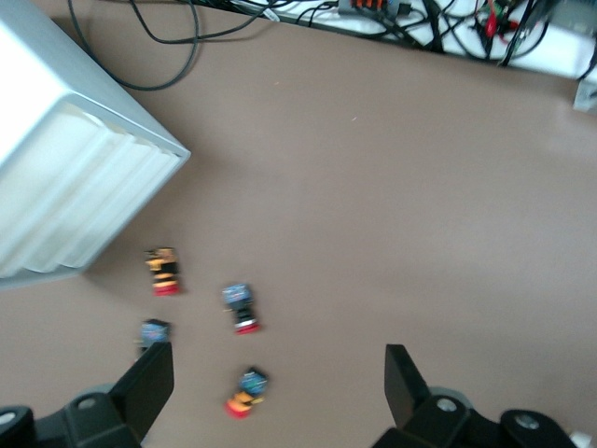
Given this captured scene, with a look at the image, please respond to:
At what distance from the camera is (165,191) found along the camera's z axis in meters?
0.61

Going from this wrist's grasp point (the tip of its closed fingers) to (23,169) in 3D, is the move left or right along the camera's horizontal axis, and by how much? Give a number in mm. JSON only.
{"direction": "left", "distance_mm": 260}

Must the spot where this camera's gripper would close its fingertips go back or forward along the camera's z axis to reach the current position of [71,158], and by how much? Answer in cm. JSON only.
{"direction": "forward", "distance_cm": 22.2}

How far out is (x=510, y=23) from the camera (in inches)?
21.78

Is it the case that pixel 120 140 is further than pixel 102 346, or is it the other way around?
pixel 102 346

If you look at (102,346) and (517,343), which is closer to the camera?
(517,343)

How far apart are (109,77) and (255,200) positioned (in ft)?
1.02

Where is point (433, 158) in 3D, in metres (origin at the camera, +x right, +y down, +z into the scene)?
(0.210, -0.111, 0.575)

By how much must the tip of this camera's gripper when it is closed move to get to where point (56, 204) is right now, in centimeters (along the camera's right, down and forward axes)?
(-28.4, -9.0, 26.6)

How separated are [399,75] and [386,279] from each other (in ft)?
1.08

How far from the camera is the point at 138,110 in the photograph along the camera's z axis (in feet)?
1.72

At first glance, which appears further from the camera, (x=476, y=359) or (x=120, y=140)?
(x=476, y=359)

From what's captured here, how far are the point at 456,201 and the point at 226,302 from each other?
16.06 inches

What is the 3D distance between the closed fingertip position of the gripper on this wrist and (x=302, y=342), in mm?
444

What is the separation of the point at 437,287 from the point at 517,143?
0.26 m

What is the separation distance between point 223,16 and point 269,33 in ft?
0.27

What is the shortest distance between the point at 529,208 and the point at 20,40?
2.207 feet

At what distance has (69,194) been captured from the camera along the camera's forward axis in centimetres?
43.5

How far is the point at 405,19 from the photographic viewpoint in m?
0.57

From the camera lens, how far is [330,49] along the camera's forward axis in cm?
58.6

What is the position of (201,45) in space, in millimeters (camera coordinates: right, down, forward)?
(-166, -306, 601)

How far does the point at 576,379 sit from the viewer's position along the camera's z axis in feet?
1.84

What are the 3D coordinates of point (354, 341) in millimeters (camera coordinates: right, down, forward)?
(85, 183, 584)

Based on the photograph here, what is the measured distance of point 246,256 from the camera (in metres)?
0.60

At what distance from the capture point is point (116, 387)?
0.12 meters
